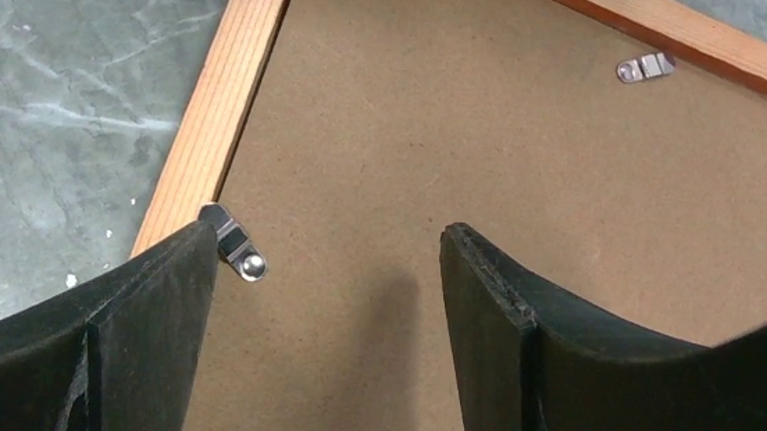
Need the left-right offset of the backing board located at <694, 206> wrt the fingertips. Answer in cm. right by 11.8 centimeters
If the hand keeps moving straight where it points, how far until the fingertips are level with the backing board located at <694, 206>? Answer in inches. 1.3 inches
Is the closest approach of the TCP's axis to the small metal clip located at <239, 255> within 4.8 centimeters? yes
